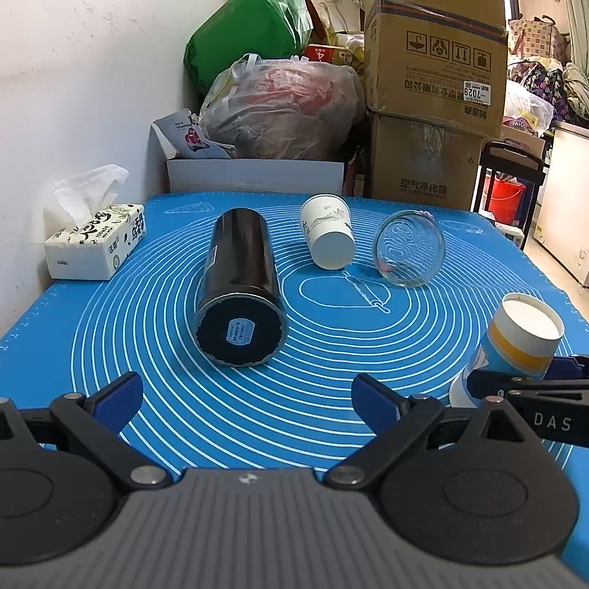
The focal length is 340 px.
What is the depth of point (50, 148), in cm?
35.5
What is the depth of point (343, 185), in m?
0.626
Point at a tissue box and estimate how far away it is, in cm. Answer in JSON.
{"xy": [93, 252], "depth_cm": 35.4}
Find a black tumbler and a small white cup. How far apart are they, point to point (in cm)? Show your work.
Black tumbler: pixel (241, 321), depth ≈ 24.0 cm
Small white cup: pixel (324, 213), depth ≈ 38.2 cm
Difference across the image ≈ 14.7 cm
Depth difference = 38.2 − 24.0 = 14.2 cm
Total distance = √(difference across the image² + depth difference²) = √(14.7² + 14.2²) = 20.4 cm
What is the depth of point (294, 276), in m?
0.378
